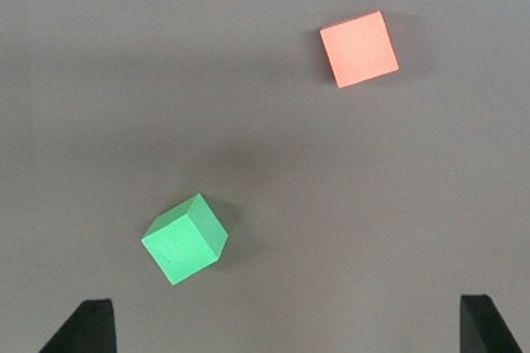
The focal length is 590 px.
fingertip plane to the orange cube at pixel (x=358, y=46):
16in
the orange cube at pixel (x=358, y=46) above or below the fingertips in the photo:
above
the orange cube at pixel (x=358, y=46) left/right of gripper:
right
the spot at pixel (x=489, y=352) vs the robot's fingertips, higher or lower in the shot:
lower
